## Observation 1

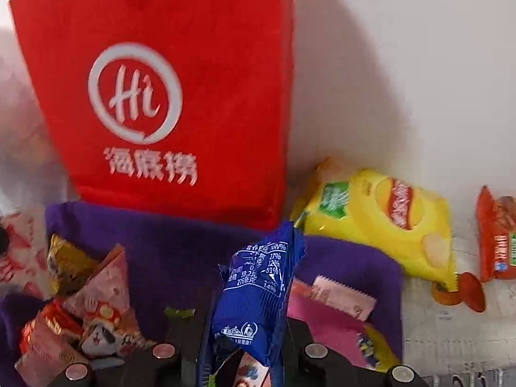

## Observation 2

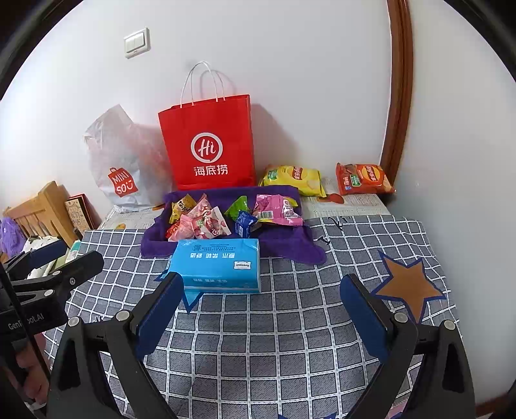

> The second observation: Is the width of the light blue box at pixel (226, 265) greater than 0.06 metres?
yep
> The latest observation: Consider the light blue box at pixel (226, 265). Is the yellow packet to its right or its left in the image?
right
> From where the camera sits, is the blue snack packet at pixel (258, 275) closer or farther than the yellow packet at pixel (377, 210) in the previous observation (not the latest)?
closer
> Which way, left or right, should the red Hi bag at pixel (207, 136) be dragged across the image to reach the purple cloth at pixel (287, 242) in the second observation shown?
right
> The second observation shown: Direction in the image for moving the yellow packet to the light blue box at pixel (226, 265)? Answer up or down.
down
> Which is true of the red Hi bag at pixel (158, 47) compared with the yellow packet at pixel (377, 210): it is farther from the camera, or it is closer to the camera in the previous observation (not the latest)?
closer
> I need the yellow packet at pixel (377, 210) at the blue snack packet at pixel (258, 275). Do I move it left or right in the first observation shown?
left
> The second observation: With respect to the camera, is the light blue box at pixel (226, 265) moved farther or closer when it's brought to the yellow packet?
farther
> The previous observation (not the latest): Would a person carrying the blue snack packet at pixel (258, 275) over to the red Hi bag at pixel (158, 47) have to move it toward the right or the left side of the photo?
left
